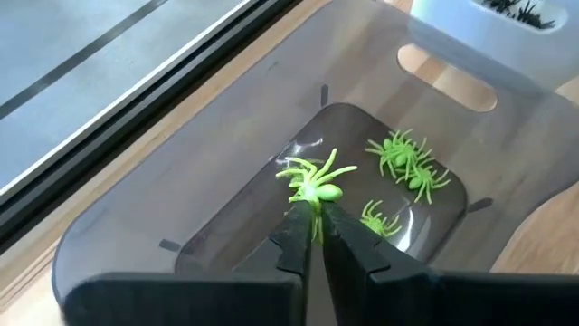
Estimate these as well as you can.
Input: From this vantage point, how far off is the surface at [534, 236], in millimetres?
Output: About 181mm from the camera.
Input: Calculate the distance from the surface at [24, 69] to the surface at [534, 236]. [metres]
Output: Just about 2.013m.
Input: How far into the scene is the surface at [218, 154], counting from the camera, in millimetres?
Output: It's about 179mm away.
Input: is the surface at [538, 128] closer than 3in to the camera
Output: No.
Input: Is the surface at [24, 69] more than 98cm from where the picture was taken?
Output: Yes.
